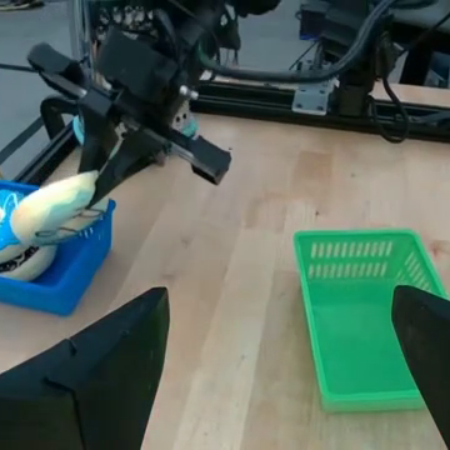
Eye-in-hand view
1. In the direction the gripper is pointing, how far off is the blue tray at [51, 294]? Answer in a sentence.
To be level with the blue tray at [51, 294], the gripper must still advance 19.5 cm.
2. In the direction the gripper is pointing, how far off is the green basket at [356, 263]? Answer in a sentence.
To be level with the green basket at [356, 263], the gripper must still advance 25.2 cm.
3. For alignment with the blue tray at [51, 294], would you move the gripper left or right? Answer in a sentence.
The lateral correction needed for the blue tray at [51, 294] is to the left.
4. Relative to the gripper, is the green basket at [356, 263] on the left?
no
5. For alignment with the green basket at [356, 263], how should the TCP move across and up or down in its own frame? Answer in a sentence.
In the end effector's frame, pointing the fingers straight at the green basket at [356, 263] calls for a shift of 9.7 cm right and 10.6 cm down.
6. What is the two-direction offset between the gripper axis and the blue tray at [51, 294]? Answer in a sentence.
Aligning the claw with the blue tray at [51, 294] in the gripper's frame takes 16.7 cm left and 10.8 cm down.
